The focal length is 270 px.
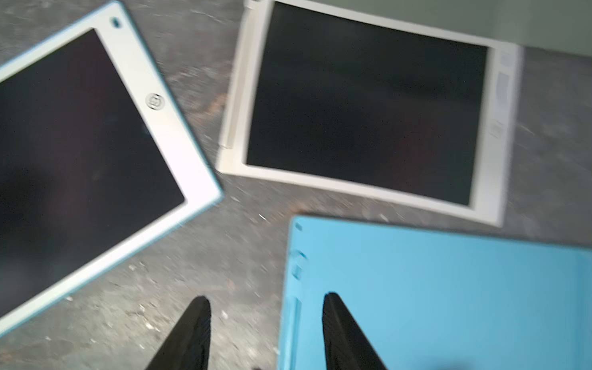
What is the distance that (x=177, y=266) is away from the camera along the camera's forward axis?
8.91 inches

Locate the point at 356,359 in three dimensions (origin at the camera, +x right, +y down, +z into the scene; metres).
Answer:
(0.014, 0.038, 0.067)

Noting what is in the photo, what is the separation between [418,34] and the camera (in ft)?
0.850

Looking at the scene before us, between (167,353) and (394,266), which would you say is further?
(394,266)

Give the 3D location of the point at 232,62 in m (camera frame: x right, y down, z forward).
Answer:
(-0.059, -0.105, 0.236)

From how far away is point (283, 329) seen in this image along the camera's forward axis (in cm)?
23.7

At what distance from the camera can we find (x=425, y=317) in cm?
25.4

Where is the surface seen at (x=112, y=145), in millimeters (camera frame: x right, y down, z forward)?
(-163, -33, 219)

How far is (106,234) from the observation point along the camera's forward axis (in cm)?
21.7

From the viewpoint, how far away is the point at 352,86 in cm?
24.9

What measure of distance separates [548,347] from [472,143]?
178mm

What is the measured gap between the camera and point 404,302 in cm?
25.2

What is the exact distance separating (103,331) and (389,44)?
1.138 feet

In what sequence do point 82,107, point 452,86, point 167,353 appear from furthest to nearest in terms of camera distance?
1. point 452,86
2. point 82,107
3. point 167,353

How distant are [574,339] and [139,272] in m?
0.385

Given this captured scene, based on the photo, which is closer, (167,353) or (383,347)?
(167,353)

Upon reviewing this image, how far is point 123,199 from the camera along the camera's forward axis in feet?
0.721

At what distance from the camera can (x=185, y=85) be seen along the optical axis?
0.753 feet

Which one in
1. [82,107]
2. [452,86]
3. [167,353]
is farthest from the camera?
[452,86]

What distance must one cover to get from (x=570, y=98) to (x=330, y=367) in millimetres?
337

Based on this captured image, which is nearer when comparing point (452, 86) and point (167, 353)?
point (167, 353)

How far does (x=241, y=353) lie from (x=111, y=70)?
259mm

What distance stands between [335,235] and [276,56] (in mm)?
159
